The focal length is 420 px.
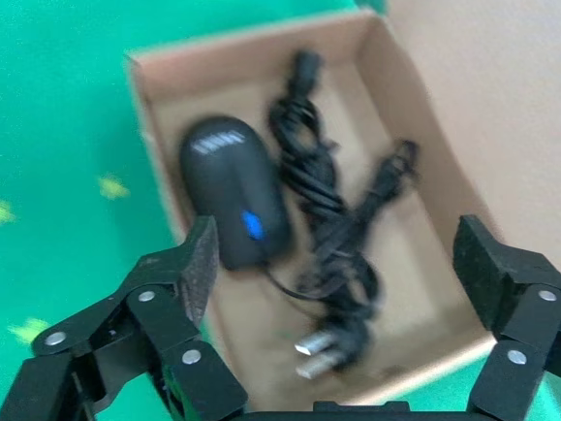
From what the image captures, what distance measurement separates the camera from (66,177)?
0.297m

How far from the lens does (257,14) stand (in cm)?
37.8

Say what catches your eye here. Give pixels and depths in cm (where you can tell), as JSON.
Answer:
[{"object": "data cable", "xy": [325, 200]}, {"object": "box", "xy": [259, 54], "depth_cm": 32.6}, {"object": "mouse", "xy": [233, 185], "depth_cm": 28.7}]

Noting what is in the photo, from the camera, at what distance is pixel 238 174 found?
28.9cm

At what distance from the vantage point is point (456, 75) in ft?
0.900

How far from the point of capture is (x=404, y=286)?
31.6cm

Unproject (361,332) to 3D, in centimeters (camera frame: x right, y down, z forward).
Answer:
(5.5, 8.2, 28.2)

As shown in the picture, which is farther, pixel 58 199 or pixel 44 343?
pixel 58 199

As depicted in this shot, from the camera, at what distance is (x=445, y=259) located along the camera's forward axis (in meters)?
0.330

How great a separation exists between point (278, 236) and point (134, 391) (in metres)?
0.130

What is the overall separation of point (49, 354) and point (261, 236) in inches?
7.83

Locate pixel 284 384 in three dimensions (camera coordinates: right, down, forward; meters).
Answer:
(0.003, 0.114, 0.277)

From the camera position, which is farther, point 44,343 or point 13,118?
point 13,118

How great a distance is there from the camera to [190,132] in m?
0.300

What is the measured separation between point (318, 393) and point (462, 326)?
0.405ft

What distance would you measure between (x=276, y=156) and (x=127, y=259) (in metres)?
0.128

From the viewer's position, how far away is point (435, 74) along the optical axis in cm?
28.8

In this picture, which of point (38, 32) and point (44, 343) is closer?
point (44, 343)
